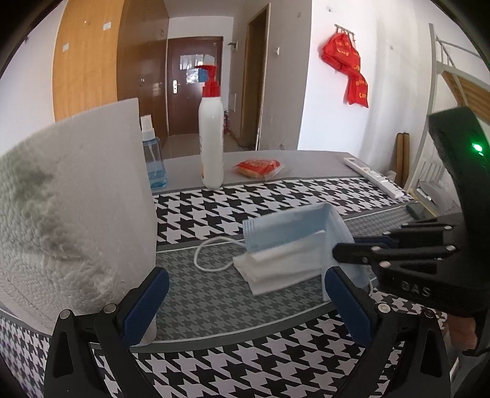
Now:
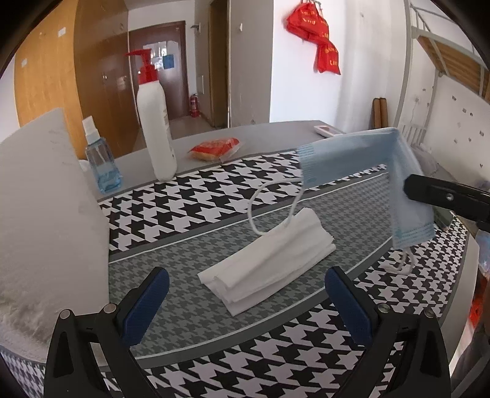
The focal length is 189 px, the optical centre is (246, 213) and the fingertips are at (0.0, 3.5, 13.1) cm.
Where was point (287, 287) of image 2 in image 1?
[302, 294]
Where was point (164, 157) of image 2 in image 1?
[215, 168]
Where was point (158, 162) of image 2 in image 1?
[208, 171]
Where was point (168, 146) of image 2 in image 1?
[221, 158]
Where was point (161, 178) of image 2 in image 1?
[209, 185]
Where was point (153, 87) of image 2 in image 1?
[217, 101]
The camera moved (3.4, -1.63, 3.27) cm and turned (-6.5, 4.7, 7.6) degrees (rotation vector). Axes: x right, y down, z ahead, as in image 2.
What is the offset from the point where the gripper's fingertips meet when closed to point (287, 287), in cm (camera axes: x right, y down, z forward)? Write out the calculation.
Match in image 1: (302, 294)
Lens distortion: too large to triangulate
Estimated depth: about 14.9 cm
Right of the camera: about 3.4 cm
Down from the camera: about 6.3 cm
Offset = (right, down, depth) - fingertips = (3.4, 6.3, 14.9) - (0.0, 3.5, 13.1) = (3.4, 2.8, 1.8) cm
Would the fingertips close on that exact spot? no
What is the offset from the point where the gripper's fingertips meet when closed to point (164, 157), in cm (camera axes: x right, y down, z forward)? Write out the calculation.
Match in image 1: (215, 168)
Lens distortion: too large to triangulate
Estimated depth: about 23.9 cm
Right of the camera: about -11.4 cm
Down from the camera: about -7.8 cm
Offset = (right, down, depth) - fingertips = (-11.4, -7.8, 23.9) - (0.0, 3.5, 13.1) = (-11.4, -11.3, 10.8) cm
Would the fingertips close on that exact spot? no
